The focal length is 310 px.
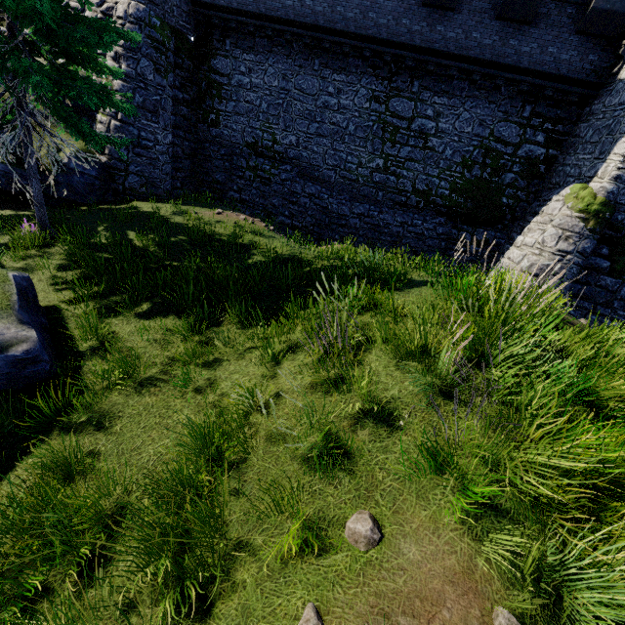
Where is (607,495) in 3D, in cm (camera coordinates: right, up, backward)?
(325, -202, -344)

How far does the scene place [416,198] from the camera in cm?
1648

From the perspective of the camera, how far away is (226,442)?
15.1ft

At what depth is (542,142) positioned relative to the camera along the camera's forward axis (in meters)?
14.0

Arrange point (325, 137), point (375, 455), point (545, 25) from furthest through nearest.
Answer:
point (325, 137) → point (545, 25) → point (375, 455)

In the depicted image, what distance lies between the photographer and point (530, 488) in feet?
10.8

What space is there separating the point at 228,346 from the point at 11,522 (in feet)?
12.7

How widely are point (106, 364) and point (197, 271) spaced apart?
432 centimetres

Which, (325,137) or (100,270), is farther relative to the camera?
(325,137)

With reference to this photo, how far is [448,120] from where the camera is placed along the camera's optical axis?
48.4 feet

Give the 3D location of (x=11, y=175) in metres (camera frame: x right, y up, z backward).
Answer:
(-12.24, 5.57, -12.70)

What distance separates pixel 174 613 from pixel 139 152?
55.7ft

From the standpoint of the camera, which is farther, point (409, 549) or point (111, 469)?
point (111, 469)

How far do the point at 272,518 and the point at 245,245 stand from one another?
31.6 ft

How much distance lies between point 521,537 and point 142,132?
1848 cm

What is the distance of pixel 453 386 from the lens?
13.7 ft

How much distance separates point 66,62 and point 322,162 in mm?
11338

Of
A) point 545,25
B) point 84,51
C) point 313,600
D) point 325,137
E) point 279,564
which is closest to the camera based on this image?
point 313,600

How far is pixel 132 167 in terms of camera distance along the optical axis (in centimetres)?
1466

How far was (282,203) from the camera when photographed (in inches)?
704

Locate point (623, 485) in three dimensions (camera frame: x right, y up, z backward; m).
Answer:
(3.62, -2.02, -3.63)

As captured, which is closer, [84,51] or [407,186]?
[84,51]

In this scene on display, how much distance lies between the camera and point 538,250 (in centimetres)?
1205
